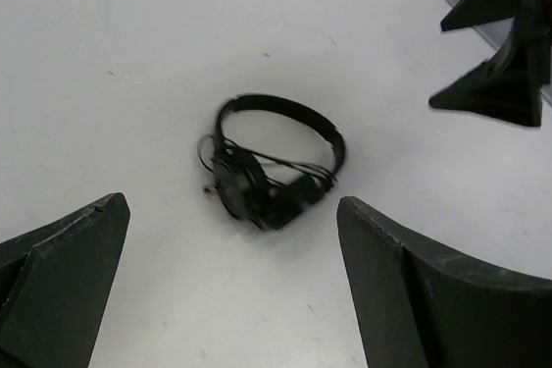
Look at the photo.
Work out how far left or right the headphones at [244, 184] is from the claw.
Estimate: 0.4 cm right.
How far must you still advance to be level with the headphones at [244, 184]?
13.3 cm more.
